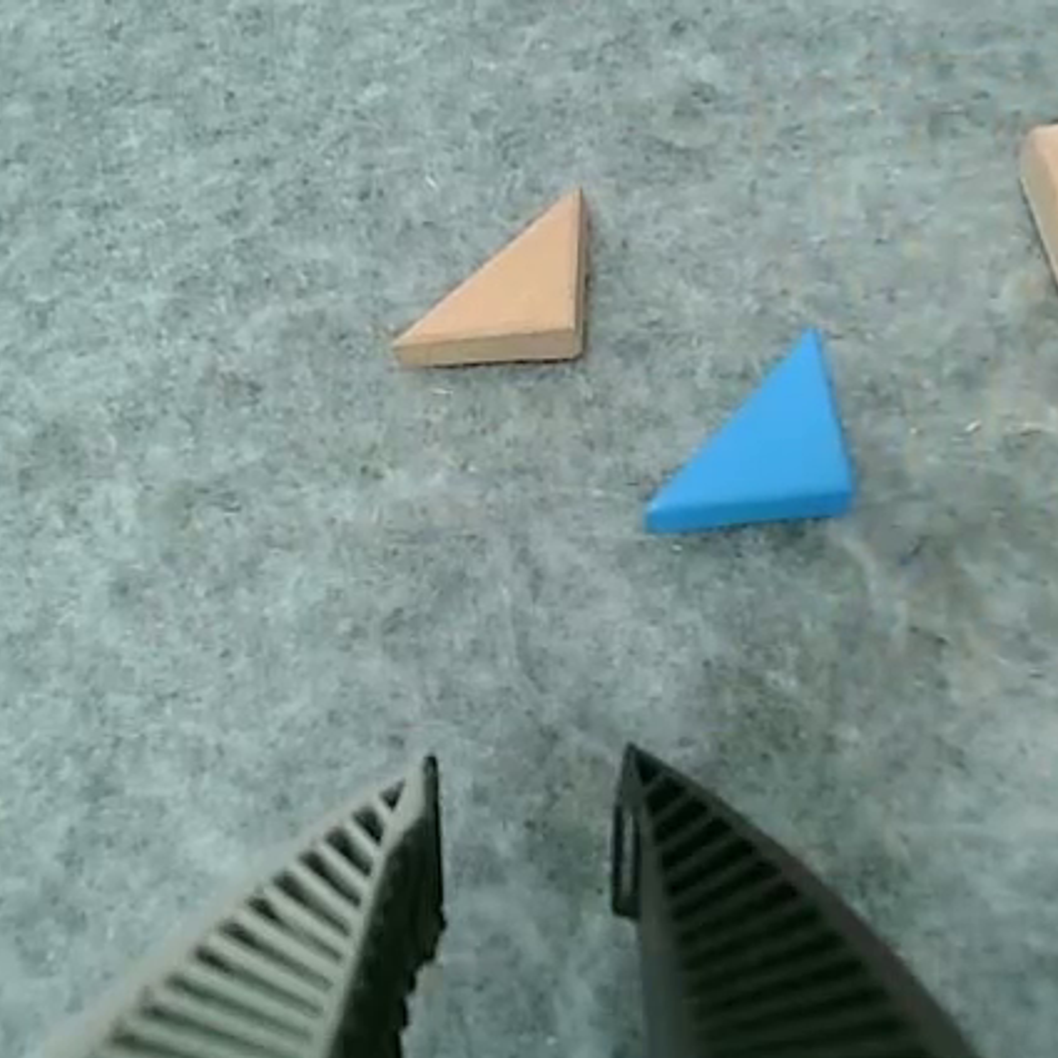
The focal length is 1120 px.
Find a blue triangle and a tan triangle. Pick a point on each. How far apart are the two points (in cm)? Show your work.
Blue triangle: at (775, 461), depth ≈ 18.6 cm
Tan triangle: at (516, 309), depth ≈ 20.3 cm
Offset across the image ≈ 5.3 cm
Depth offset = 20.3 - 18.6 = 1.7 cm
Straight-line distance = √(offset across the image² + depth offset²) = √(5.3² + 1.7²) = 5.6 cm
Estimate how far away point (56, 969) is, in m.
0.168
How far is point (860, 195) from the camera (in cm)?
22.2
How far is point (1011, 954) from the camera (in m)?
0.158
